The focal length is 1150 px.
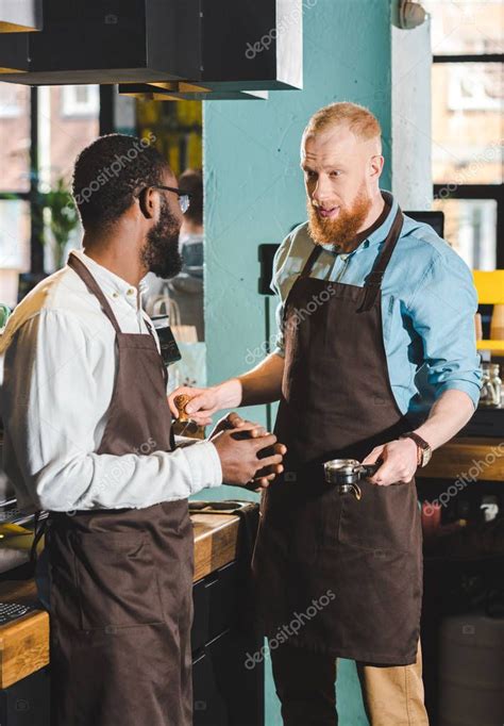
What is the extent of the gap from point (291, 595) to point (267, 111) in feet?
4.78

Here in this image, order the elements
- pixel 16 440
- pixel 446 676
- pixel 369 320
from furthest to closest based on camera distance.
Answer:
pixel 446 676 > pixel 369 320 > pixel 16 440

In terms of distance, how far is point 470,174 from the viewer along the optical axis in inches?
194

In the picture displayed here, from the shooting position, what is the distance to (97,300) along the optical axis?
2.03 m

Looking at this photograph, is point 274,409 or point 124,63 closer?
point 124,63

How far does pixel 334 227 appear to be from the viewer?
2.64 metres

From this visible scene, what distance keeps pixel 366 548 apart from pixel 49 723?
33.0 inches

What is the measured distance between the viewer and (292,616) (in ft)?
8.71

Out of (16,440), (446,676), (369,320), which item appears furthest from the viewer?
(446,676)

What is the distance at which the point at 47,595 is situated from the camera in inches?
80.2

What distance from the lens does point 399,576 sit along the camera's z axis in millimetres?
2592

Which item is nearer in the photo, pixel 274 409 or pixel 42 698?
pixel 42 698

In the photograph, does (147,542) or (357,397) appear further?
(357,397)

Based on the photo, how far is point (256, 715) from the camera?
2889mm

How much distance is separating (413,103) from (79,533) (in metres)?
2.00

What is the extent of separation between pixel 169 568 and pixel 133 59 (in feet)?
3.11

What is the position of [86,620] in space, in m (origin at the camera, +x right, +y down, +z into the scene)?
(-0.29, 0.45, 2.00)

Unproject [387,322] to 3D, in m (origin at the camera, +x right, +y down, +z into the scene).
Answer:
(0.30, -0.09, 2.56)

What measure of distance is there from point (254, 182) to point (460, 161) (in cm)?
225

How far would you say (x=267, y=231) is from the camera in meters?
3.41

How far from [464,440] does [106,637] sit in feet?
5.16

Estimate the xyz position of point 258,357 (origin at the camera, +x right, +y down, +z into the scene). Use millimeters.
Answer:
(21, -18, 3465)

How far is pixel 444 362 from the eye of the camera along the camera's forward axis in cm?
254
